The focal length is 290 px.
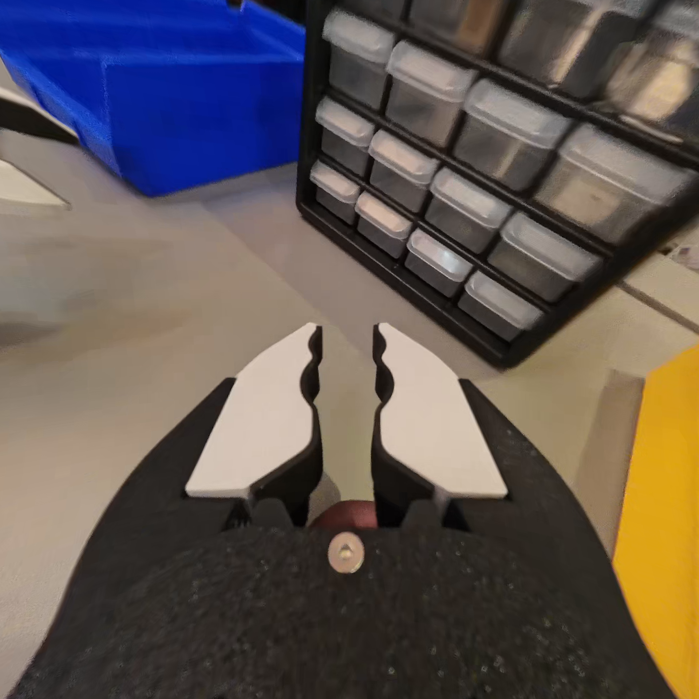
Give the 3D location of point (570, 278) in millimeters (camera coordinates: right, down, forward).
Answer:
(132, -42, 174)

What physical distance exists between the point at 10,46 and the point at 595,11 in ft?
1.586

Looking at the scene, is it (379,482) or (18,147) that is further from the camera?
(18,147)

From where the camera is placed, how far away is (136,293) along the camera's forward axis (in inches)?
8.65

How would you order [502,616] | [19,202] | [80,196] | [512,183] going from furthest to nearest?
[80,196] > [512,183] > [19,202] > [502,616]

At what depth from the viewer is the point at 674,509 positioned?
0.523 ft

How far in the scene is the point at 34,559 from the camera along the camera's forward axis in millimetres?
129

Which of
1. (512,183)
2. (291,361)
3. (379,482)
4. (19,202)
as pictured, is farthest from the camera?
(512,183)

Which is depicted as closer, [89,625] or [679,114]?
[89,625]

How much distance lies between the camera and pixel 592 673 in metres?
0.038

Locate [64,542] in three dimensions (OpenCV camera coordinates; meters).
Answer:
(-0.130, 0.088, 0.134)

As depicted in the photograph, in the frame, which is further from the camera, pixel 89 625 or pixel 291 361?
pixel 291 361

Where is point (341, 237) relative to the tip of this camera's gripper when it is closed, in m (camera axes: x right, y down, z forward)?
(-0.007, -0.099, 0.143)

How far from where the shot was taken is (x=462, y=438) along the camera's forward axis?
0.074m

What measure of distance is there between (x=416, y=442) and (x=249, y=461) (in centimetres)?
4.0

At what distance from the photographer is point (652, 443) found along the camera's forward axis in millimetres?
208

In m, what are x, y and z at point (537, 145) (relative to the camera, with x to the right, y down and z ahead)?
(0.099, -0.107, 0.154)

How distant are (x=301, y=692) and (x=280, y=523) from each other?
23 mm

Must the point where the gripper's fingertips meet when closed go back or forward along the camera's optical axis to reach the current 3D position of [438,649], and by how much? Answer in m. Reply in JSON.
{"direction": "back", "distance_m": 0.104}

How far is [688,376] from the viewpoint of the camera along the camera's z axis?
0.222m

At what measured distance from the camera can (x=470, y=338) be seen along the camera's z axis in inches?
9.59

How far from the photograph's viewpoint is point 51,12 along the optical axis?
291mm

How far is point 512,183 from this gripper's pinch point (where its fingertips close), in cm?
14.3

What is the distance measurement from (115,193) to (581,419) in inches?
18.10

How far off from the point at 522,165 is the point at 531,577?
20.5 cm

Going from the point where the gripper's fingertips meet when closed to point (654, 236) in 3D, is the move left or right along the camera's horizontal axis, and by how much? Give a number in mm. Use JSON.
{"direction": "right", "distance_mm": 148}

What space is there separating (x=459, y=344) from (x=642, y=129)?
0.525 ft
